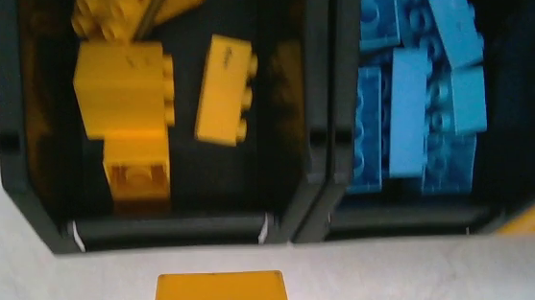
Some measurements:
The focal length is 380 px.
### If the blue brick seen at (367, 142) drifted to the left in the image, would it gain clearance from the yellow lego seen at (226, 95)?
no

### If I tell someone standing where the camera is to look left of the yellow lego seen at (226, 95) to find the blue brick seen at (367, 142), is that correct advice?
no

